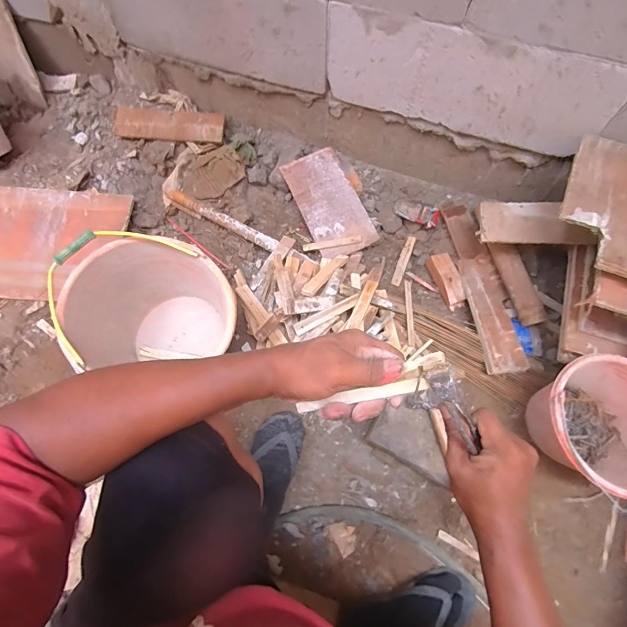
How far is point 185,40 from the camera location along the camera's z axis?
0.94 meters

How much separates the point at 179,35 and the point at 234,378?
3.497 ft

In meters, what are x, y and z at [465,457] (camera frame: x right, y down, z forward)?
(0.141, 0.134, 0.322)

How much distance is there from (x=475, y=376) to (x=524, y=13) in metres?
0.73

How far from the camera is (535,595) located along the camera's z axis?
28.6 cm

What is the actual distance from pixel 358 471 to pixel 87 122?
1308 millimetres

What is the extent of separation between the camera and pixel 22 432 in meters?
0.26

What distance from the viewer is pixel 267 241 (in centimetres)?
92.9

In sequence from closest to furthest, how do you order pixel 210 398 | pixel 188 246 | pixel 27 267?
pixel 210 398, pixel 188 246, pixel 27 267

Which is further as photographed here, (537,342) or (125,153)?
(125,153)

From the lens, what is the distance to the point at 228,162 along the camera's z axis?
1035 millimetres

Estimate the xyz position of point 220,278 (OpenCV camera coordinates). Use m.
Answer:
(-0.173, -0.066, 0.645)

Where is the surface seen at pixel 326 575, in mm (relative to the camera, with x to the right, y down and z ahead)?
(26, 528, 699)

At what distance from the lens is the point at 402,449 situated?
27.15 inches

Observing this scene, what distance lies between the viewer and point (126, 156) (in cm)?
105.7

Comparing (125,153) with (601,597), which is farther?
(125,153)

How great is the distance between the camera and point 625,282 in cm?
66.1

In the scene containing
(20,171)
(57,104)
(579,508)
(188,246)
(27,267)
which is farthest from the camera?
(57,104)

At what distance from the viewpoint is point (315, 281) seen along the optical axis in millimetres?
752

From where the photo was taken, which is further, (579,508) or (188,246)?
(579,508)

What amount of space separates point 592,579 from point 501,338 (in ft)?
1.70

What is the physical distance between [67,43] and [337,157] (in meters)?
0.91

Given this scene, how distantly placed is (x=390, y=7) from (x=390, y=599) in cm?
118.6
